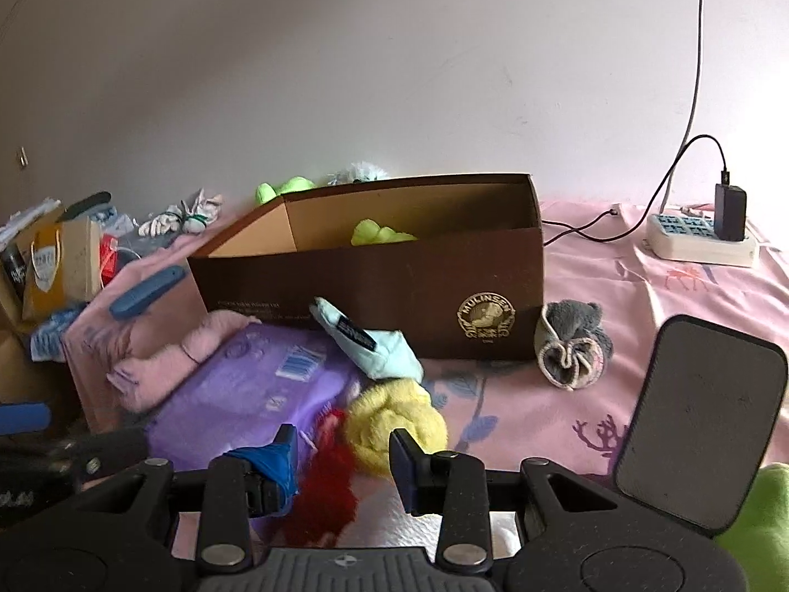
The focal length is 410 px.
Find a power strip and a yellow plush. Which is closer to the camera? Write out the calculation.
Power strip: at (677, 237), depth ≈ 37.1 cm
Yellow plush: at (388, 407), depth ≈ 24.5 cm
Comparison: 24.5 < 37.1
Closer: yellow plush
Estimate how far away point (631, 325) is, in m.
0.306
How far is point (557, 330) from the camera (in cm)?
26.1
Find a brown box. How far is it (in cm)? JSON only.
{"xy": [462, 289], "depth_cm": 28.9}
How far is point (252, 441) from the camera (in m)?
0.215
